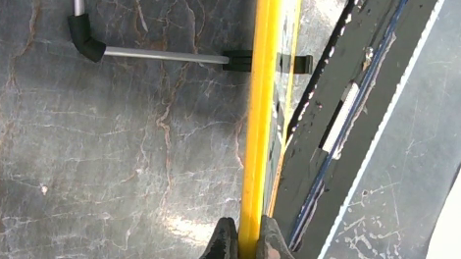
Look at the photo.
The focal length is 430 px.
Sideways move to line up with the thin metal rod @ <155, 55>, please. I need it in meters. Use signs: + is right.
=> -0.06
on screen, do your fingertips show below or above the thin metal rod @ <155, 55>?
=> below
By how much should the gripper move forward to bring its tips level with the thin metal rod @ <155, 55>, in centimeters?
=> 14
